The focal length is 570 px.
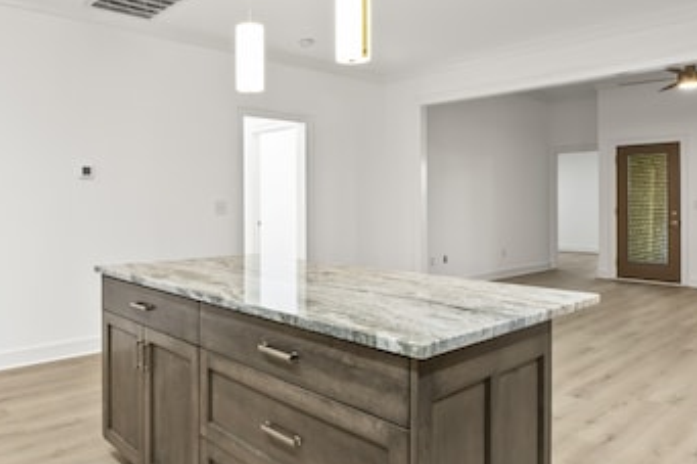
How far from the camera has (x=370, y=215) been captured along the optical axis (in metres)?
6.73

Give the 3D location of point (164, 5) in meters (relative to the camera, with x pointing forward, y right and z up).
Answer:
(3.99, -1.36, 1.68)

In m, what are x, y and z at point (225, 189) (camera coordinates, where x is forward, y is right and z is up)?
(5.10, -1.14, 0.40)

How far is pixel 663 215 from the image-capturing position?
8.42 metres

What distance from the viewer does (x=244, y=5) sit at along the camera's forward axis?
4.11m

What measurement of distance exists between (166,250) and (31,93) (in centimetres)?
164

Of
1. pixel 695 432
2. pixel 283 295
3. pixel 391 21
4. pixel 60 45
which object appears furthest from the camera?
pixel 391 21

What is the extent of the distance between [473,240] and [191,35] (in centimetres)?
497

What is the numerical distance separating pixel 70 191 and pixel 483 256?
5.87 meters

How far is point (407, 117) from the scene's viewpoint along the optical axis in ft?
21.8

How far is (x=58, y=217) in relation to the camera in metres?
4.01

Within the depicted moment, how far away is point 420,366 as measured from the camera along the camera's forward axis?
131 centimetres

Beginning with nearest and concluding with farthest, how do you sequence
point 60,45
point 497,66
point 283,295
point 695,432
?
point 283,295
point 695,432
point 60,45
point 497,66

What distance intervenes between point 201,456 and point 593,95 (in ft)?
28.7

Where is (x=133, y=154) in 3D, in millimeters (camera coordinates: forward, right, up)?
(4442, -1759, 637)

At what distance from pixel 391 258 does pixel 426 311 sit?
205 inches

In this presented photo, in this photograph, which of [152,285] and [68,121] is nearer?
[152,285]

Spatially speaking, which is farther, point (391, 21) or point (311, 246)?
point (311, 246)

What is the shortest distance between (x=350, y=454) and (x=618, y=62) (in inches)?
186

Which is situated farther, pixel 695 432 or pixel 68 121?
pixel 68 121

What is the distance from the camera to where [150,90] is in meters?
4.52

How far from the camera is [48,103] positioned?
390 cm

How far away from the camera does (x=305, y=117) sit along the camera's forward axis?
584 centimetres
